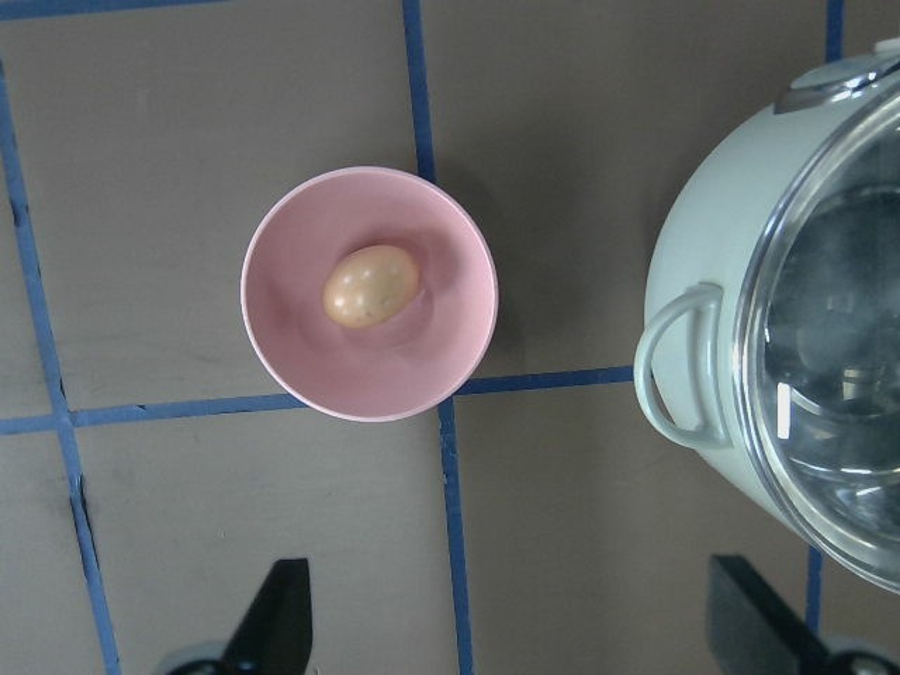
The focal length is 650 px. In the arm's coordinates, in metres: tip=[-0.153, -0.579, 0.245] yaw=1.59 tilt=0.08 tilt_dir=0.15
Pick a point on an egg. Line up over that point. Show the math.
Egg: at (373, 281)
Where the gripper would land: (472, 379)
Offset right in the picture ≈ -0.055 m
Offset up in the picture ≈ 0.051 m
Picture right, in the arm's axes = (cos(yaw), sin(yaw)) = (cos(1.59), sin(1.59)) = (-0.019, 1.000)
Picture up, in the arm's axes = (-sin(yaw), cos(yaw)) = (-1.000, -0.019)
Move = offset right · picture right + offset up · picture up = -0.055 · (-0.019, 1.000) + 0.051 · (-1.000, -0.019) = (-0.050, -0.056) m
New position = tip + move = (-0.153, -0.579) + (-0.050, -0.056) = (-0.203, -0.635) m
Distance to move = √((-0.050)² + (-0.056)²) = 0.075 m
Lined up before moving (within 0.02 m)? 0.075 ≥ 0.02, so no
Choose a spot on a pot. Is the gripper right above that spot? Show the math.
Pot: at (820, 179)
Where the gripper would land: (472, 379)
Offset right in the picture ≈ 0.138 m
Offset up in the picture ≈ 0.100 m
Picture right, in the arm's axes = (cos(yaw), sin(yaw)) = (cos(1.59), sin(1.59)) = (-0.019, 1.000)
Picture up, in the arm's axes = (-sin(yaw), cos(yaw)) = (-1.000, -0.019)
Move = offset right · picture right + offset up · picture up = 0.138 · (-0.019, 1.000) + 0.100 · (-1.000, -0.019) = (-0.103, 0.136) m
New position = tip + move = (-0.153, -0.579) + (-0.103, 0.136) = (-0.256, -0.443) m
Distance to move = √((-0.103)² + 0.136²) = 0.171 m
Lined up (within 0.02 m)? 0.171 ≥ 0.02, so no
